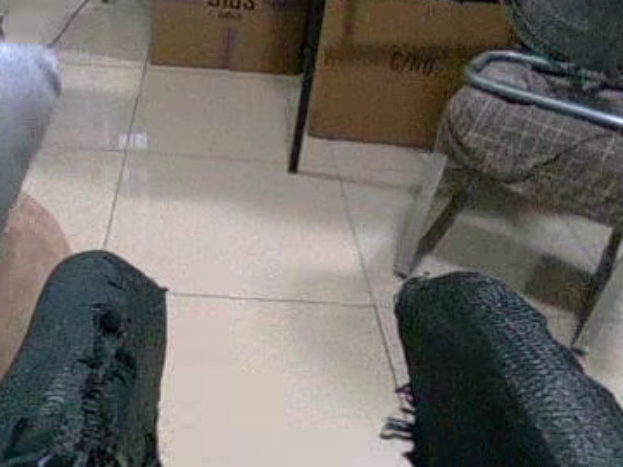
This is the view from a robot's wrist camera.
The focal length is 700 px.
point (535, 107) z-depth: 1.20 m
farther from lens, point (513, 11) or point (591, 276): point (591, 276)
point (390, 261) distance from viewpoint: 1.46 m
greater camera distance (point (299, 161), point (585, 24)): point (299, 161)
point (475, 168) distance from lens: 1.22 m
